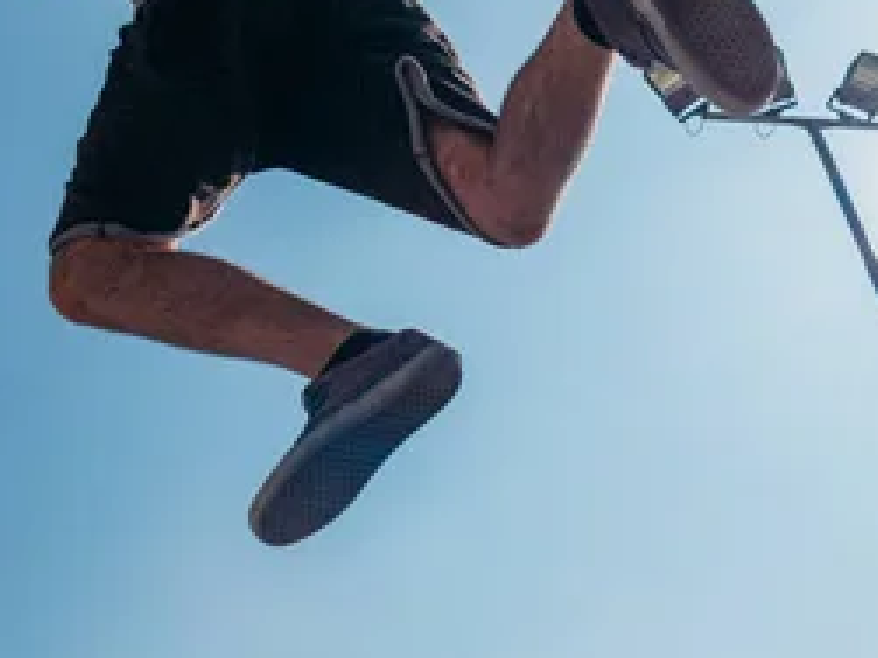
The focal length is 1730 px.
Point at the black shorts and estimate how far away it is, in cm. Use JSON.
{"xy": [271, 89], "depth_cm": 223.7}
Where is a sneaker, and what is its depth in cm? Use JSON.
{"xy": [669, 5], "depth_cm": 194.5}
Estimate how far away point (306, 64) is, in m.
2.234
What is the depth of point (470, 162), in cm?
211.2
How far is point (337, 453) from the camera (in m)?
2.077
